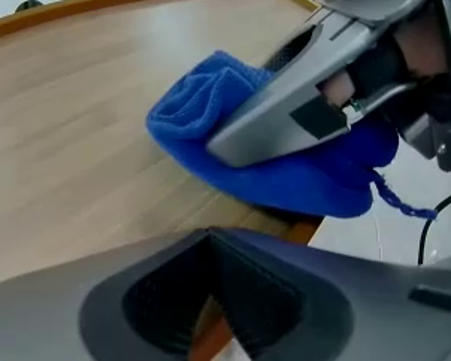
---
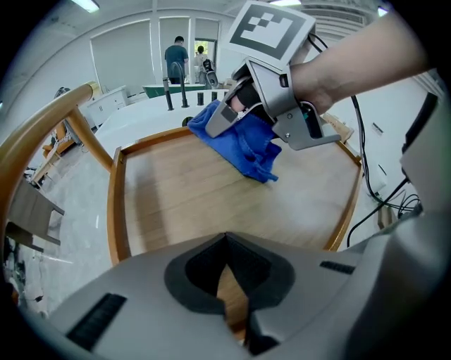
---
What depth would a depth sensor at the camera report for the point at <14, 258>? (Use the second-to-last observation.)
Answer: approximately 3.6 inches
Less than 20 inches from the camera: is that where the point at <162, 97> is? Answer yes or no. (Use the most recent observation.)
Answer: no
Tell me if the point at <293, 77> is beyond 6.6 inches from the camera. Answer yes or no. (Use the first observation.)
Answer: no
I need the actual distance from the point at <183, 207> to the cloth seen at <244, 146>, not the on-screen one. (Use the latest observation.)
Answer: approximately 4.3 inches
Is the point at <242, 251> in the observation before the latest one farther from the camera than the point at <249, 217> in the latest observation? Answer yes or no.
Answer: no
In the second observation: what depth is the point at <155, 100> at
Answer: approximately 30.0 inches
